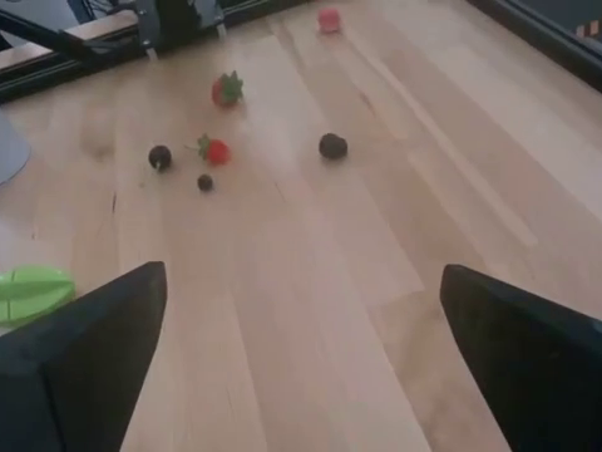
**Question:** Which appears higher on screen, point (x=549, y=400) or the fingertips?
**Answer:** the fingertips

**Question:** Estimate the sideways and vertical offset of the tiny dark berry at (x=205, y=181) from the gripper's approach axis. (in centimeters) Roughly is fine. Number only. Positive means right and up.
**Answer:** [-7, -5]

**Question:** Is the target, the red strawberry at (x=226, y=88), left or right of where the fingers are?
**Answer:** left

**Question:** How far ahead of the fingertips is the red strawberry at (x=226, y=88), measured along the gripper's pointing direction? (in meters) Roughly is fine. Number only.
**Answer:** 0.40

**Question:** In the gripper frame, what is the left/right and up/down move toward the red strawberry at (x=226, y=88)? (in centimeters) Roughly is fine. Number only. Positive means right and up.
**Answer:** [-6, 4]

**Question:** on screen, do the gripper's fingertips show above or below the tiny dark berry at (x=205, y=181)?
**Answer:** below

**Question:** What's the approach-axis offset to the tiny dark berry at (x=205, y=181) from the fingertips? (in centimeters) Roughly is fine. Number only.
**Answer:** 30

